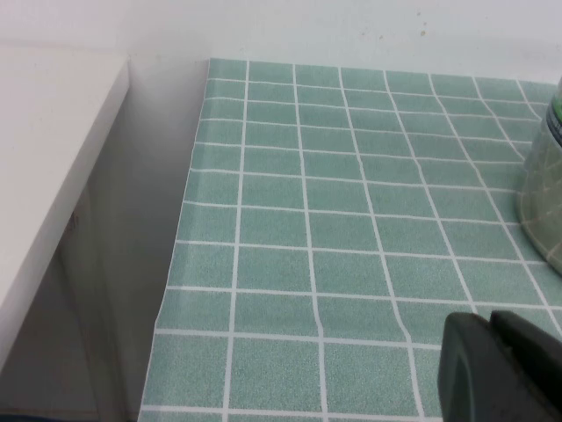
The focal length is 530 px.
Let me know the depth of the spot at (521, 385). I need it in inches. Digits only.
3.2
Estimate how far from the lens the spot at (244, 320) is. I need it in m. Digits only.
0.317
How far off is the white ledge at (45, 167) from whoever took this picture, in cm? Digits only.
41.9
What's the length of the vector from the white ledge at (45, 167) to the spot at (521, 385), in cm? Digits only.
40.7
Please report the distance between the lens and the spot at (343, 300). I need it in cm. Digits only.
33.7
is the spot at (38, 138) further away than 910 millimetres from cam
no
